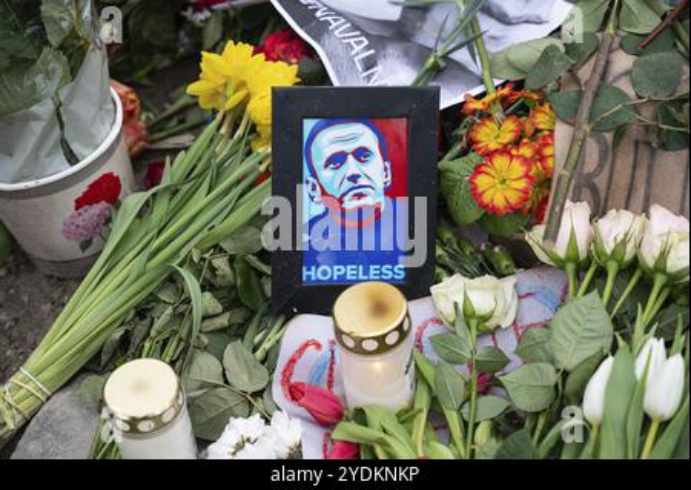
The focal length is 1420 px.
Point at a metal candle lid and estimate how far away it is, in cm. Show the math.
Location: (143, 397)
Opposite edges: (108, 406), (178, 384)
Apparent span = sqrt((178 - 108)^2 + (406 - 384)^2) = 73 px
True span ≈ 6.2 cm
Distance from the camera = focal length * true span / apparent span = 1420 * 6.2 / 73 = 120.6 cm
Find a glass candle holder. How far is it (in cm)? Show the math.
Location: (375, 346)
Opposite edges: (366, 283), (383, 406)
Apparent span = sqrt((383 - 366)^2 + (406 - 283)^2) = 124 px
True span ≈ 10.5 cm
Distance from the camera = focal length * true span / apparent span = 1420 * 10.5 / 124 = 120.2 cm
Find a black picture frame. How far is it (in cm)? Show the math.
Location: (292, 175)
Opposite edges: (310, 312), (376, 88)
Apparent span = sqrt((376 - 310)^2 + (312 - 88)^2) = 234 px
True span ≈ 22.7 cm
Distance from the camera = focal length * true span / apparent span = 1420 * 22.7 / 234 = 137.8 cm
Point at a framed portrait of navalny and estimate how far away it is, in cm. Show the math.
Location: (352, 192)
Opposite edges: (329, 312), (372, 88)
Apparent span = sqrt((372 - 329)^2 + (312 - 88)^2) = 228 px
True span ≈ 22.3 cm
Distance from the camera = focal length * true span / apparent span = 1420 * 22.3 / 228 = 138.9 cm
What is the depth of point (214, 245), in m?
1.45
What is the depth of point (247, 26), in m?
1.75
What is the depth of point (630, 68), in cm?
136.1
